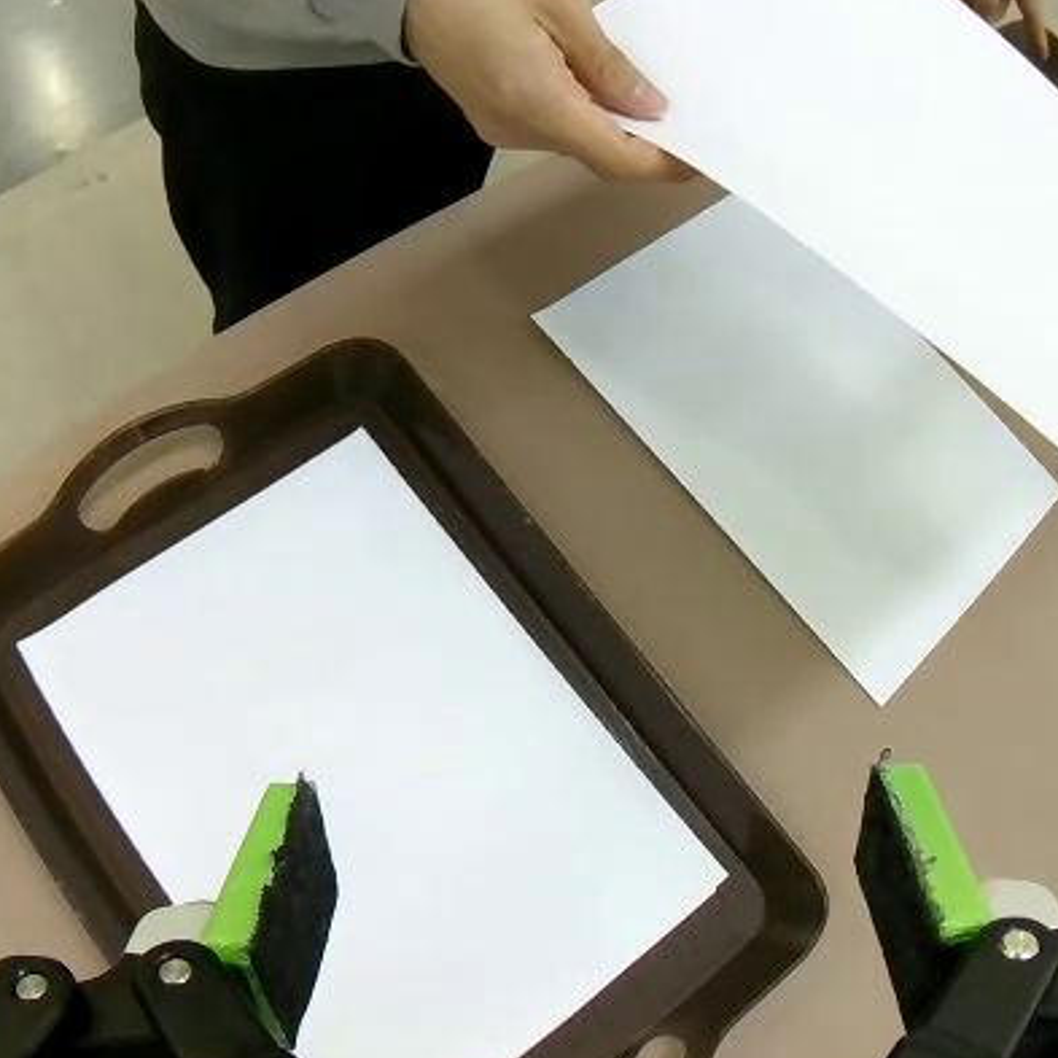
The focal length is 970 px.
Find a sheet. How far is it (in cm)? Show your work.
Location: (843, 453)
Edges: (655, 245), (973, 599)
Apparent size = √((973 − 655)² + (599 − 245)²) = 476 px
Real size ≈ 29.3 cm
Depth = focal length × real size ÷ apparent size = 970 × 29.3 ÷ 476 = 59.7 cm
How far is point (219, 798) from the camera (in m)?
0.419
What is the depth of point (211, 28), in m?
0.583
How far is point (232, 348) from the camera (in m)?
0.515
